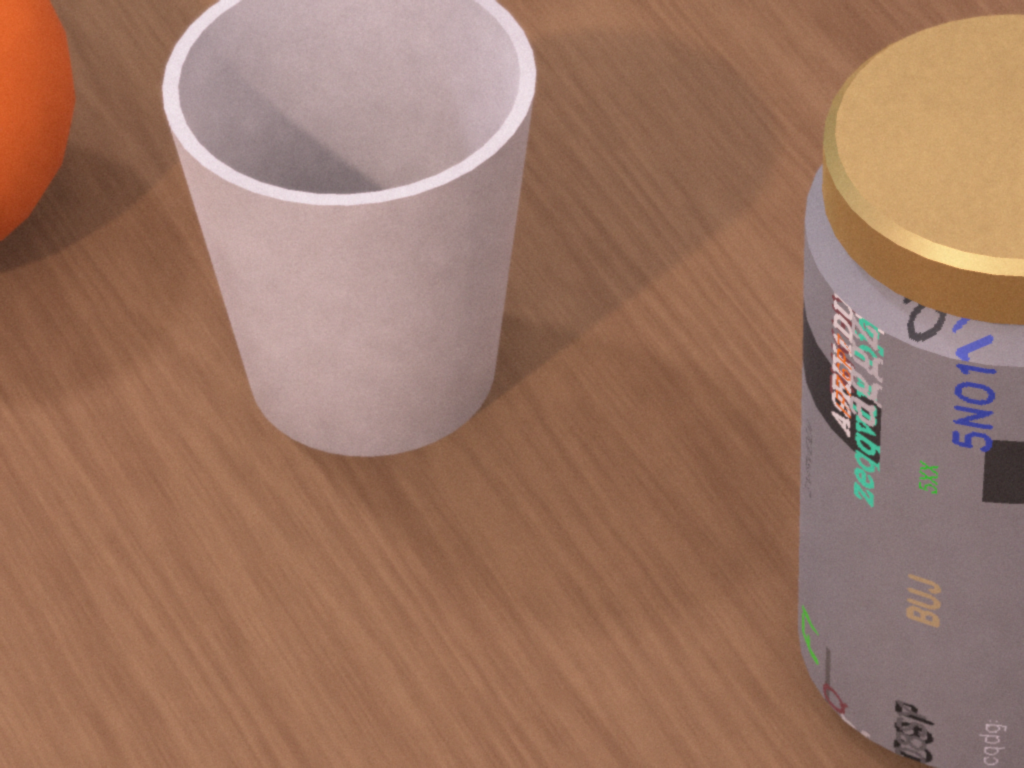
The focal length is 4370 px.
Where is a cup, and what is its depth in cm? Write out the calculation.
Location: (360, 272)
Endpoints: (201, 228), (514, 228)
Span in pixels = 514 - 201 = 313 px
Actual span ≈ 6.1 cm
Depth = focal length × actual span / span in pixels = 4370 × 6.1 / 313 = 85.2 cm
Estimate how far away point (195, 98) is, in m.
0.850
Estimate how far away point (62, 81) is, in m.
0.894
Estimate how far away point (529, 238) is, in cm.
91.8
